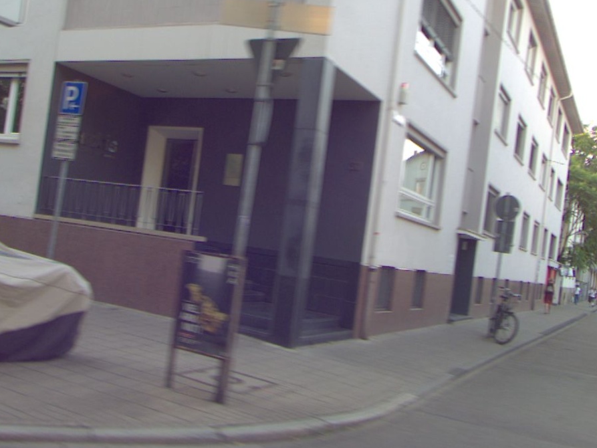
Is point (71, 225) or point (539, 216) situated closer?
point (71, 225)

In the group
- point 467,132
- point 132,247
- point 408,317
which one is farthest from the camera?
point 467,132

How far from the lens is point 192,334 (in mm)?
6012

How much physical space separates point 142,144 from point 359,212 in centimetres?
513

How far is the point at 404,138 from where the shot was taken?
42.2 ft

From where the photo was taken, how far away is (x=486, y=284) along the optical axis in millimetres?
21936

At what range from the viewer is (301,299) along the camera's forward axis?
9.50m

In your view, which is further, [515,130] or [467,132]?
[515,130]

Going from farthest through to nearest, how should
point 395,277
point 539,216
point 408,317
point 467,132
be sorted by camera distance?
point 539,216 → point 467,132 → point 408,317 → point 395,277

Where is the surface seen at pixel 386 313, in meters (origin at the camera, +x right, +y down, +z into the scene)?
(1.72, 1.70, 13.20)

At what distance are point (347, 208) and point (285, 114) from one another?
2176 mm

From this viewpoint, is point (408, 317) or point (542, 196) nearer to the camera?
point (408, 317)

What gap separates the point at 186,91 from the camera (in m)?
12.7

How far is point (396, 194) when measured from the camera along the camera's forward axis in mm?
12888

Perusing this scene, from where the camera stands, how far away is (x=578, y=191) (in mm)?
43813

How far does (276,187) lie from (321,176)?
2.95 m

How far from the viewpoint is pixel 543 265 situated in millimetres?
35659

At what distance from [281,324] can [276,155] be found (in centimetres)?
406

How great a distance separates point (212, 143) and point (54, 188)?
10.5 ft

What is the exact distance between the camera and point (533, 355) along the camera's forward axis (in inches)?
576

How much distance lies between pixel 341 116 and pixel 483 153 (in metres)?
9.39

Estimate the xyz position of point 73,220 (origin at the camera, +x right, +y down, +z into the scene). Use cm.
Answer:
(-438, -6, 1250)

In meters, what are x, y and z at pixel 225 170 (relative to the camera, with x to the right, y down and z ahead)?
(-1.45, -1.02, 13.01)
